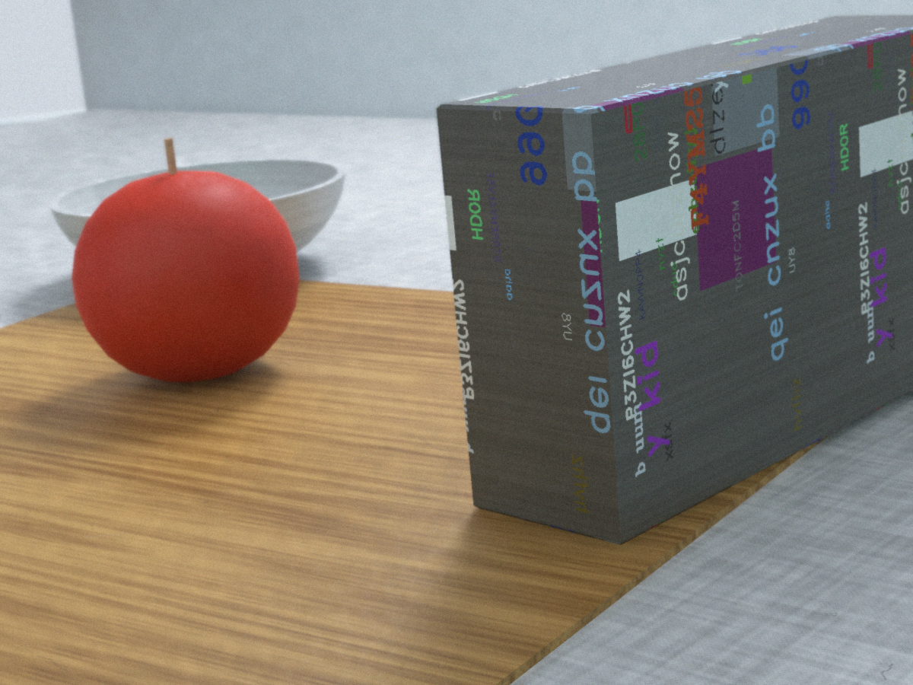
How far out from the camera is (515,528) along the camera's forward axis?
364 mm

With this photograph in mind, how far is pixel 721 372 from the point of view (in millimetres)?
367

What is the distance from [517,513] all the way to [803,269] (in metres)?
0.09

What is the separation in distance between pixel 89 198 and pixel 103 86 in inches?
22.44

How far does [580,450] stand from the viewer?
1.148ft

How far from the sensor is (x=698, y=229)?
0.35 meters

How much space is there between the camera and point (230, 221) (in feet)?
1.55

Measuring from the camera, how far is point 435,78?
1.00m

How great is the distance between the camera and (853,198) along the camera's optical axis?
1.301ft

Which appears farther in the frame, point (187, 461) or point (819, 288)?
point (187, 461)

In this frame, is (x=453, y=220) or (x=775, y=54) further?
(x=775, y=54)

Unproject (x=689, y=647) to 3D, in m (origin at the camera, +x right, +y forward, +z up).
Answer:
(0.042, 0.307, -0.055)

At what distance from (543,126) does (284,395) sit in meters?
0.17

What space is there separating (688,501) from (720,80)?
0.09 m

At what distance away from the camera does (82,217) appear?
1.956ft

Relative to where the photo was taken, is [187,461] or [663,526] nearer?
[663,526]

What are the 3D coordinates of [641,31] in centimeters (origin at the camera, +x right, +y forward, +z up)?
(9.7, 89.2, 16.2)
